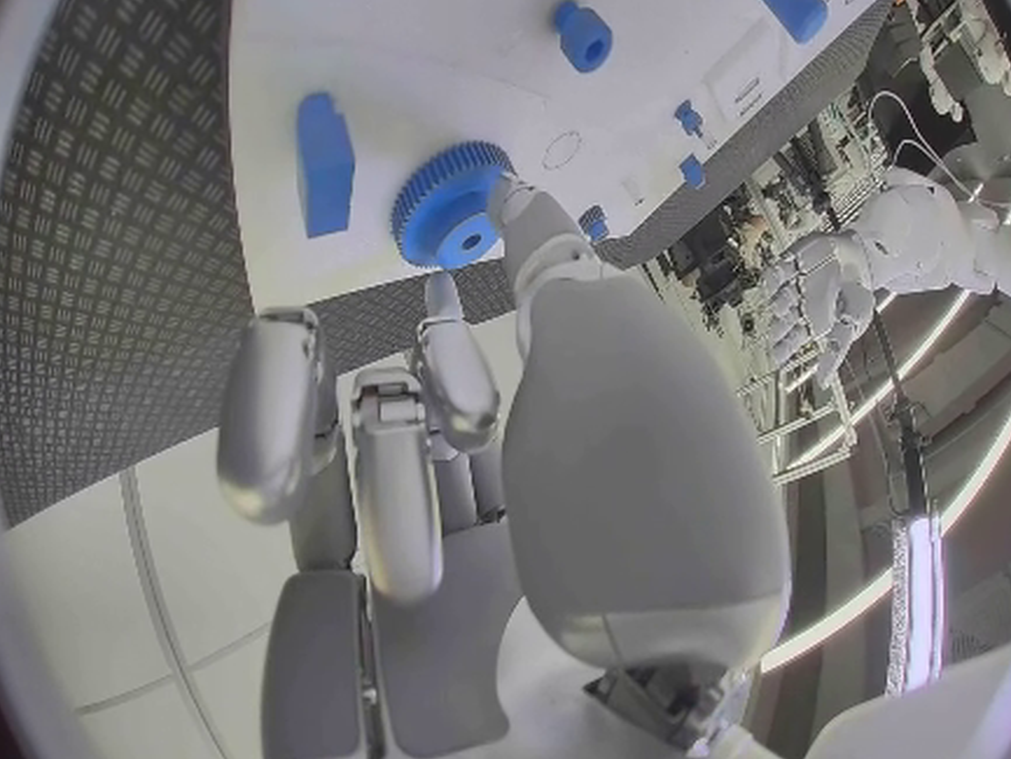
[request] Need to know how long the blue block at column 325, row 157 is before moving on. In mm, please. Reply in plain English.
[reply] The estimate for the length of the blue block at column 325, row 157 is 31 millimetres.
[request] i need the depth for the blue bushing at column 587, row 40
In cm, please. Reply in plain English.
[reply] The distance from the camera to the blue bushing at column 587, row 40 is 6.9 centimetres.
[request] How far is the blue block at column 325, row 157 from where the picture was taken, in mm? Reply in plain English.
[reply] Seen from the camera, the blue block at column 325, row 157 lies at a depth of 59 millimetres.
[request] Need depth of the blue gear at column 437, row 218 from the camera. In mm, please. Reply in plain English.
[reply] Along the camera's viewing axis, the blue gear at column 437, row 218 is 121 millimetres out.
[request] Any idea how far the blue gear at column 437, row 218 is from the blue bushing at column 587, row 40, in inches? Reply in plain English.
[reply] Measured point to point, the blue gear at column 437, row 218 and the blue bushing at column 587, row 40 are 3.1 inches apart.
